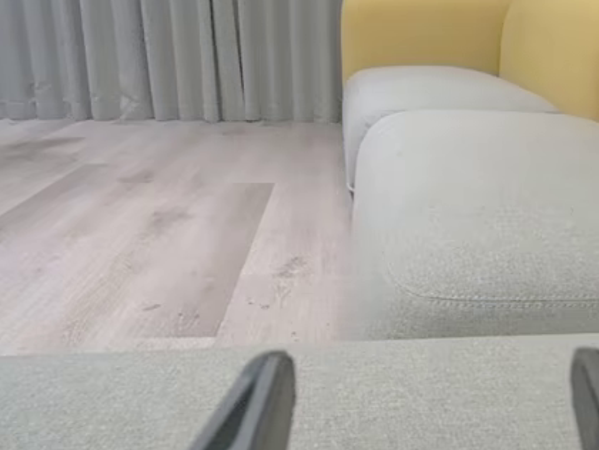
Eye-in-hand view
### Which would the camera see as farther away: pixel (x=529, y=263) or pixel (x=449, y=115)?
Pixel (x=449, y=115).

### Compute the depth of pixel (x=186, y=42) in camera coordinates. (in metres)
3.73 metres.

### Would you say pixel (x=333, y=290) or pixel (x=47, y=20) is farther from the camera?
Pixel (x=47, y=20).

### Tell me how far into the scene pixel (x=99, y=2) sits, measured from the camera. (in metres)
3.71 metres.

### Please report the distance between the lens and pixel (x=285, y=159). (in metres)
2.83 metres.

